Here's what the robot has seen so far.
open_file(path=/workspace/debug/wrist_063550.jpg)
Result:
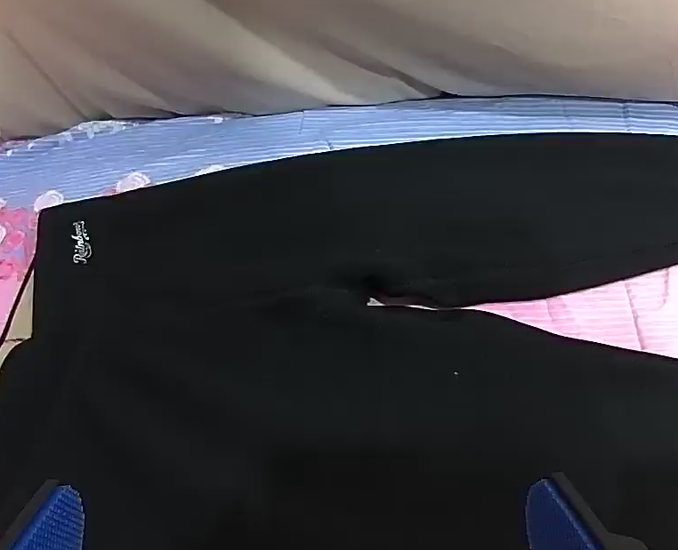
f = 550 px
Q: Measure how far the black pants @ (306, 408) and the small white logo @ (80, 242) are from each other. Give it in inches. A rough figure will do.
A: 12
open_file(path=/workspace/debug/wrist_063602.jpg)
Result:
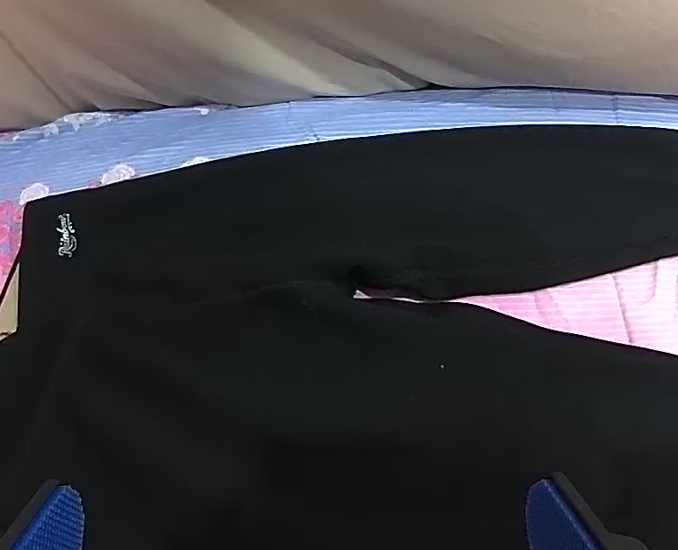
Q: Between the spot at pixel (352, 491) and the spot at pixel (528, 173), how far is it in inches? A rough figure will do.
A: 12
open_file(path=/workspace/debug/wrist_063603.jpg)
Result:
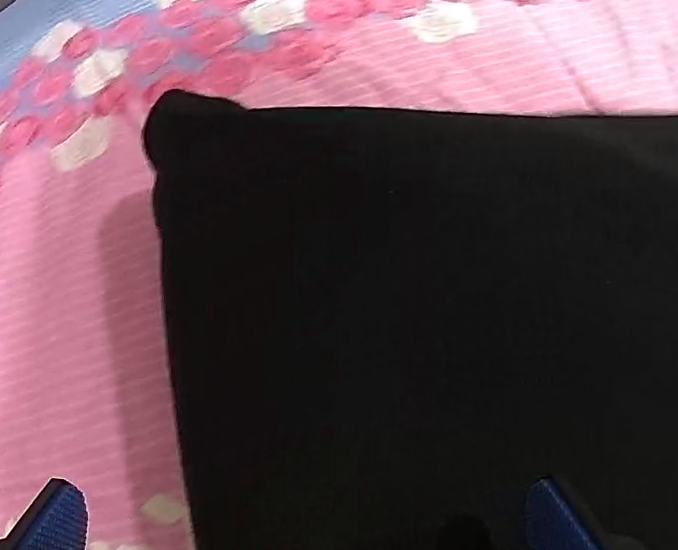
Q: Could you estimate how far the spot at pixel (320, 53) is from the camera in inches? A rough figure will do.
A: 10
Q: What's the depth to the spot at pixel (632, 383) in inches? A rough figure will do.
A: 6
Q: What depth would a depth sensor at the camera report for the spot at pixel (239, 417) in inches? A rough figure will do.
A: 6
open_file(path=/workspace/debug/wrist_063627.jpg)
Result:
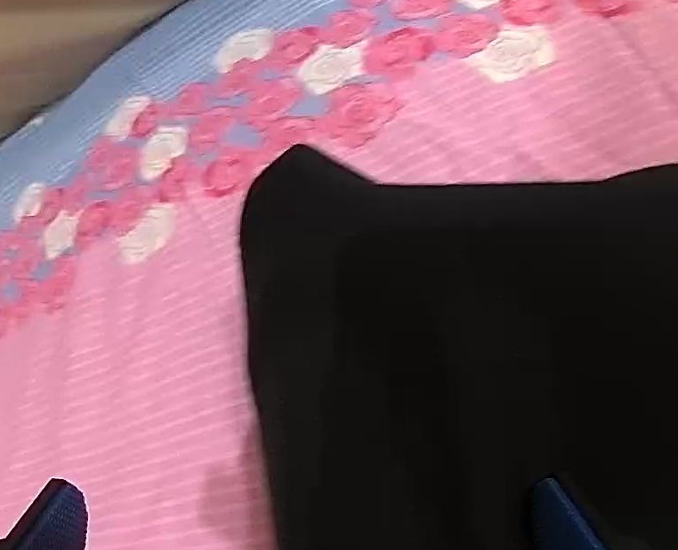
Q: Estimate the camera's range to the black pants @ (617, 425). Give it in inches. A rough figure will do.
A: 5
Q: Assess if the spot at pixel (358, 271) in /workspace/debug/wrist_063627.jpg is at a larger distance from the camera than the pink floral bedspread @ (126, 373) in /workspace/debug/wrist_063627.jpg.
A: No.
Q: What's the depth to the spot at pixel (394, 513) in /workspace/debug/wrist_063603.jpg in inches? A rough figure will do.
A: 6
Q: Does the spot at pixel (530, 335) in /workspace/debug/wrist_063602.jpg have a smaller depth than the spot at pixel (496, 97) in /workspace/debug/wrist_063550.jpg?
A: Yes.
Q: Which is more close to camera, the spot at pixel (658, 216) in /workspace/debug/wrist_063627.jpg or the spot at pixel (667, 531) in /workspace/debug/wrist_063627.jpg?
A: spot at pixel (667, 531) in /workspace/debug/wrist_063627.jpg
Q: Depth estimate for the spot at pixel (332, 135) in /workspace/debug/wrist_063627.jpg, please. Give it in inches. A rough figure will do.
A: 10
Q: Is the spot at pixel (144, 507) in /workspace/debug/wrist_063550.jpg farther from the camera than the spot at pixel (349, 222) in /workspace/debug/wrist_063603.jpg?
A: Yes.
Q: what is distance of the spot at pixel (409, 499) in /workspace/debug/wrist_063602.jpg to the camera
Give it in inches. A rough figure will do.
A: 12
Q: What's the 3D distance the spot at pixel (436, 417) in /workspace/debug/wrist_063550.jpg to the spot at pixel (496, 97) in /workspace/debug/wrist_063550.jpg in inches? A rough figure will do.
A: 15
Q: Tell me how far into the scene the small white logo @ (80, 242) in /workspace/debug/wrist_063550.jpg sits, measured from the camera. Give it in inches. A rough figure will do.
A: 19
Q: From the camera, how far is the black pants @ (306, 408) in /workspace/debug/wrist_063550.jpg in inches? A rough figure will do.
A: 14
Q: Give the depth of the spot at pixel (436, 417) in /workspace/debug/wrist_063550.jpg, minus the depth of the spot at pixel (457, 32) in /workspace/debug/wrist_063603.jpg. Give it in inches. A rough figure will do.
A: 3
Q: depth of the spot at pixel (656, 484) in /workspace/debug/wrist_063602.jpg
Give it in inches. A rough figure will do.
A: 11
